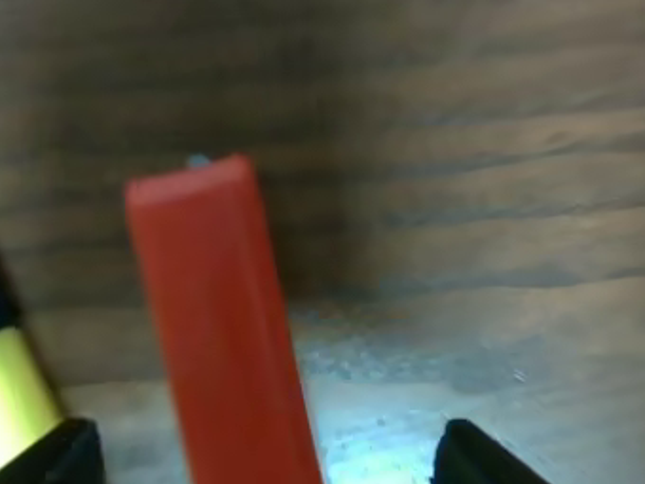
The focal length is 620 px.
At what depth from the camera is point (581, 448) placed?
13.5cm

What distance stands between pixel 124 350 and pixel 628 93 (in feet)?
0.38

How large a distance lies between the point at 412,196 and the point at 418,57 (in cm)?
2.7

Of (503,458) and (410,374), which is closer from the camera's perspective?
(503,458)

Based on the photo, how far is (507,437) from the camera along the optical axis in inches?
5.25

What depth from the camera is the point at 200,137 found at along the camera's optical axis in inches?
4.79

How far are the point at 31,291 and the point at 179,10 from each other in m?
0.06

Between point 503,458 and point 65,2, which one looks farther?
point 65,2

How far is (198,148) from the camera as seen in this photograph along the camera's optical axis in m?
0.12

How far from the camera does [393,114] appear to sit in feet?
0.41

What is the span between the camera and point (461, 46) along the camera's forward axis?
124 millimetres

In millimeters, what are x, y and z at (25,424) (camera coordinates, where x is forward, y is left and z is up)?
(111, 56, -34)

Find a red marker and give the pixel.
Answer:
[219, 367]

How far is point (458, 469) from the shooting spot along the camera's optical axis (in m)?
0.08

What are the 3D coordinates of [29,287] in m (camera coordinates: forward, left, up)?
(0.122, 0.060, -0.009)

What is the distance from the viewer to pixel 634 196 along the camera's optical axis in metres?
0.13

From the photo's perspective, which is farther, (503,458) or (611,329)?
(611,329)
